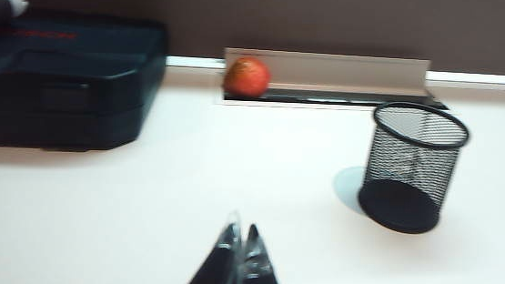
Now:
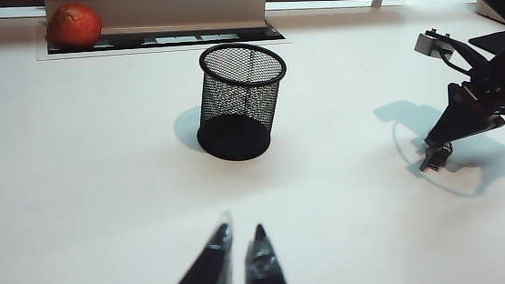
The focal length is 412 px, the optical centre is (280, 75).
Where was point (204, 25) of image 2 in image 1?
[364, 89]
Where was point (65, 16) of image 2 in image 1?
[242, 68]
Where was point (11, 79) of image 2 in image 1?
[193, 117]
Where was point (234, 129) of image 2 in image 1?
[400, 196]
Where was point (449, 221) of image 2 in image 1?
out of view
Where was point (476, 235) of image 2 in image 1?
out of view
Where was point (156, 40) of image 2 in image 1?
[316, 98]
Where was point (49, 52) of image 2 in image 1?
[225, 98]
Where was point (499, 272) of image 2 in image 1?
out of view
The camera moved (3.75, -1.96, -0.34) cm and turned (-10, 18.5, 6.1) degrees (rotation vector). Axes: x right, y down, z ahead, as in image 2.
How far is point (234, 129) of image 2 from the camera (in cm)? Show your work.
Same point in image 1: (400, 196)
Lens distortion: small
Corrected for the turn = (400, 196) rotated by (10, -18.5, -6.1) degrees = (270, 112)
Shift in x = 270 - 234 = 36 px
Pixels from centre = 270 - 280 = -10 px
Depth = (focal length · move right - pixels from centre · move ahead) / shift = (412 · 3.75 - (-10) · (-0.34)) / 36 = (1545 - 3.4) / 36 = 1541.6 / 36 = 42.8 cm
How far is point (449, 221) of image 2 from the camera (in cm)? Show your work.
Same point in image 1: out of view, so can't triangulate
Depth ≈ 40.7 cm
